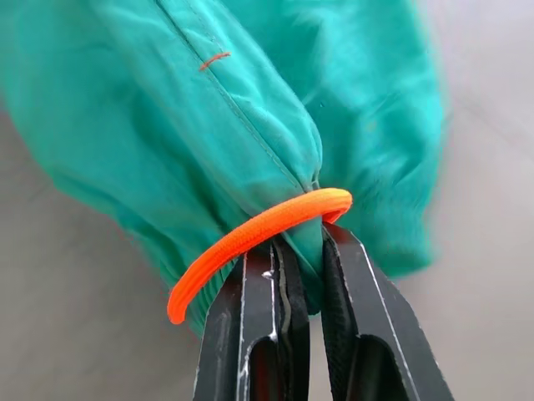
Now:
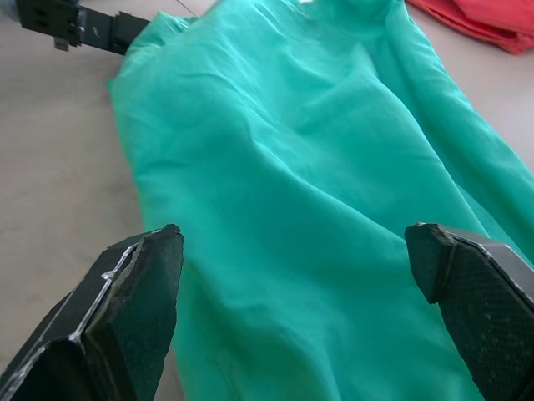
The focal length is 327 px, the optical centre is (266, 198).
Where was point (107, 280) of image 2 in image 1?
on the gripper
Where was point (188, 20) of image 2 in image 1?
out of view
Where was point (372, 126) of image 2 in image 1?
out of view
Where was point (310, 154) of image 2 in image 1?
out of view
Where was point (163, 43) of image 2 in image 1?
out of view
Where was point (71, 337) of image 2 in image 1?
on the gripper
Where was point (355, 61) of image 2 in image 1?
out of view
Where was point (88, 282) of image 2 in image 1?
on the gripper
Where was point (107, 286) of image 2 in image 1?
on the gripper
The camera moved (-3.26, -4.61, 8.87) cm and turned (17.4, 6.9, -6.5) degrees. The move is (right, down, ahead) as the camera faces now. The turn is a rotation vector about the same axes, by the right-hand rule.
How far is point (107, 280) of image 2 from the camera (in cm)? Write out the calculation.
Same point in image 1: it moves with the camera, so can't triangulate
Depth: about 6.5 cm
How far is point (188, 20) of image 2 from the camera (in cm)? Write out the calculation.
Same point in image 1: out of view, so can't triangulate
Depth: about 22.4 cm
